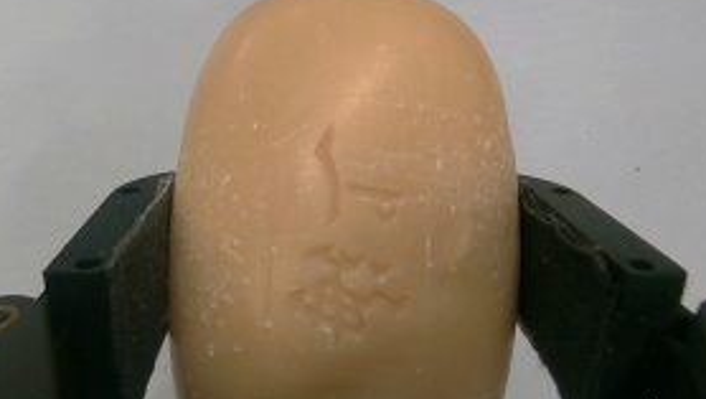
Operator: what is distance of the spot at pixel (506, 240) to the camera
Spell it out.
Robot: Three inches.
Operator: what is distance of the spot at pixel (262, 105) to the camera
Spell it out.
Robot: Three inches.
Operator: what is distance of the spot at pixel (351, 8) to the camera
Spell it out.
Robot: Three inches.
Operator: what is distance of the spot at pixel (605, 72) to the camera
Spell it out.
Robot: Eight inches.
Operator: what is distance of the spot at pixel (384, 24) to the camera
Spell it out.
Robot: Three inches.
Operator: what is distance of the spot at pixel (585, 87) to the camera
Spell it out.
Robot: Eight inches.
